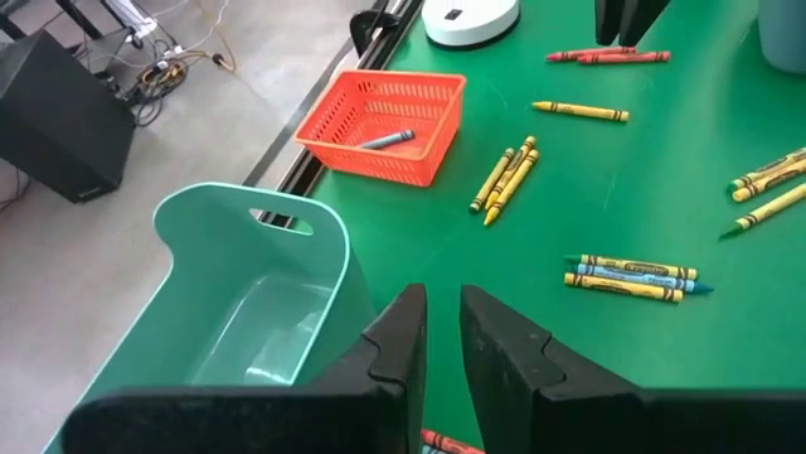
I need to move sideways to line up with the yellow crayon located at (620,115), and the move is 19.3 centimetres to the right.
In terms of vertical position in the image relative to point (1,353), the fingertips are further up.
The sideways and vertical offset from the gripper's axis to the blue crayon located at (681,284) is 18.6 centimetres to the right and 7.9 centimetres down.
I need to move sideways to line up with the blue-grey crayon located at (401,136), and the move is 1.7 centimetres to the left.
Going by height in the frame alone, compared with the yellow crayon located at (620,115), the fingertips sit lower.
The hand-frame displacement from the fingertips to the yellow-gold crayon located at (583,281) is 12.4 centimetres to the right, 8.7 centimetres down and 18.2 centimetres forward.
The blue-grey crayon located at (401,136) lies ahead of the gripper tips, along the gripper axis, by 35.7 centimetres.
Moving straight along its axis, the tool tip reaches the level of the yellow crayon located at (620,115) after 30.6 centimetres.
